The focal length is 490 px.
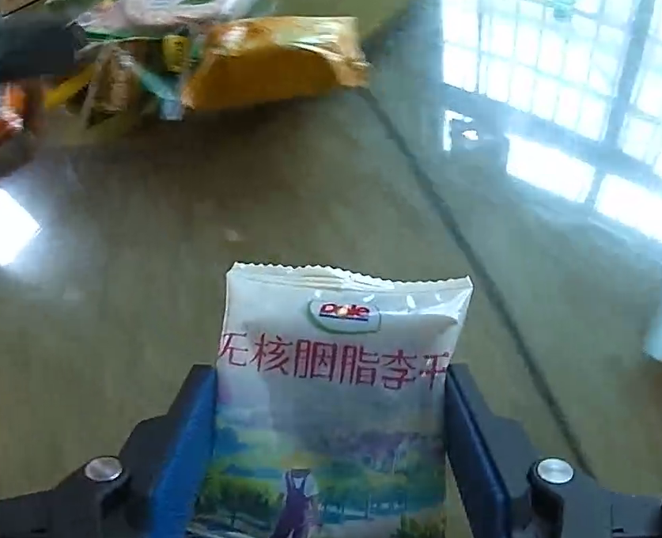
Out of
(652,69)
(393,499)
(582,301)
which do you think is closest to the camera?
(393,499)

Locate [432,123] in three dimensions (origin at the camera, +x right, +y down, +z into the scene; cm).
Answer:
(4.7, -6.7, 21.4)

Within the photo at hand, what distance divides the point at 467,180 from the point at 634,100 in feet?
0.35

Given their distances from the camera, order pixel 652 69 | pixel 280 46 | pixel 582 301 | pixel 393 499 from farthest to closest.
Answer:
pixel 652 69, pixel 280 46, pixel 582 301, pixel 393 499

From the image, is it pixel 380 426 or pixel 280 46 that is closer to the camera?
pixel 380 426

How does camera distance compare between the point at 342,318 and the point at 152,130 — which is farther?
the point at 152,130

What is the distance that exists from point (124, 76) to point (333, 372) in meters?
0.18

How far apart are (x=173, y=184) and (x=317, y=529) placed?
0.583 feet

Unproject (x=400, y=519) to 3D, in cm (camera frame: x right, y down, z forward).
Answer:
(1.6, 5.7, 10.0)

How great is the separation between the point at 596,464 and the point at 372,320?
90mm

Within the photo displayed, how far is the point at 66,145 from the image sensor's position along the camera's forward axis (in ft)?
0.87

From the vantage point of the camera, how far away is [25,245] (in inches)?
9.00

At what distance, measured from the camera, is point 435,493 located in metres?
0.10

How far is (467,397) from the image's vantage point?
101mm

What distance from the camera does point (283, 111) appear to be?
239 millimetres

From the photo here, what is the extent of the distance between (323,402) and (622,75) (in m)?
0.22

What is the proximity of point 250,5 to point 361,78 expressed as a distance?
120 mm

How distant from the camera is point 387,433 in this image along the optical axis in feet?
0.35

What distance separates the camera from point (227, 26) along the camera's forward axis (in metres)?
0.20

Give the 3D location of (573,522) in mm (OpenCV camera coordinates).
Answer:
(39, 41, 63)

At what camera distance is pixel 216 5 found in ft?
0.77

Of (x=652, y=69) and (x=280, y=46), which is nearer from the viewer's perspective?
(x=280, y=46)

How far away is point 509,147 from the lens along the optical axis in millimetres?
197
